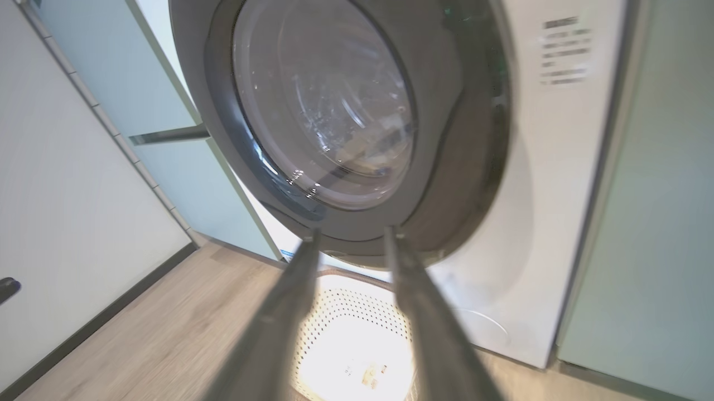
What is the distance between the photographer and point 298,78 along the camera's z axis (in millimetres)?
365

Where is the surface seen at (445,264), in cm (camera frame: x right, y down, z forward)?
(13.5, 9.6, 40.5)

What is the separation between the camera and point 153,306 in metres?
0.938

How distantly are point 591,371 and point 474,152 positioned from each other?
0.489m

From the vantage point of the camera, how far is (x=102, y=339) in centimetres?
86.9

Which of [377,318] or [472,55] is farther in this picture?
[377,318]

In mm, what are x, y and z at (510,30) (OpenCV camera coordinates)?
(119, -131, 202)

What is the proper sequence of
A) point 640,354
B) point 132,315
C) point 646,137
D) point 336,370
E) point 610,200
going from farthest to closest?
point 132,315 > point 336,370 > point 640,354 > point 610,200 > point 646,137

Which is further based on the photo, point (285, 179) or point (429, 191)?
point (285, 179)

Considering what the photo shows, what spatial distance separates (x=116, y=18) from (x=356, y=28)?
1.757 feet

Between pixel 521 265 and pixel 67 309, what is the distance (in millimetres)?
1369

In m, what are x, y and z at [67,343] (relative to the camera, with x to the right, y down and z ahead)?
(-0.990, 0.493, 0.877)

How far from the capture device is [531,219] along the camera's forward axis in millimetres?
289

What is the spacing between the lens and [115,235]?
992 mm

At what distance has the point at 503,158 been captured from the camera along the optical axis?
0.227 m

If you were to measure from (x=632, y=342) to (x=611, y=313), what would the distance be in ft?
0.186

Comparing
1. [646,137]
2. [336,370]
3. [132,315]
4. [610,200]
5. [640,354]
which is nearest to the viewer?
[646,137]

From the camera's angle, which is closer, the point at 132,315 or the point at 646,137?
the point at 646,137

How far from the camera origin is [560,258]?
29.9cm

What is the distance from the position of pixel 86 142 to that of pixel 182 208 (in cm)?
38.3

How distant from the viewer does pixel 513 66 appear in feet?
0.708

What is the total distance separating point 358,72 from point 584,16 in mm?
198

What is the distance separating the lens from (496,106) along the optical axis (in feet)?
0.681
